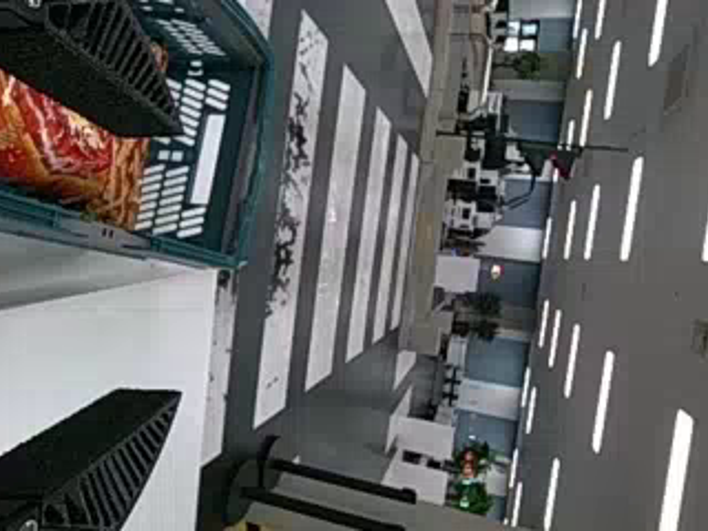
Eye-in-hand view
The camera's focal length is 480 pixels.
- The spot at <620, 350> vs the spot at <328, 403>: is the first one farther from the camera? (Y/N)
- Y.
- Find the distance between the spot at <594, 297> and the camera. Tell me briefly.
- 7.35 meters, roughly.
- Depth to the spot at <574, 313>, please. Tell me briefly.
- Looks like 8.73 meters.
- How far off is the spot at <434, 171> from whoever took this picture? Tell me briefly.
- Estimated at 7.11 meters.
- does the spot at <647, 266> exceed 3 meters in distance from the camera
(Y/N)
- Y.
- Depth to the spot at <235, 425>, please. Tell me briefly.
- 2.42 meters or so.
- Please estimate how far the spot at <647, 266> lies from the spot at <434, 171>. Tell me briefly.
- About 3.13 meters.
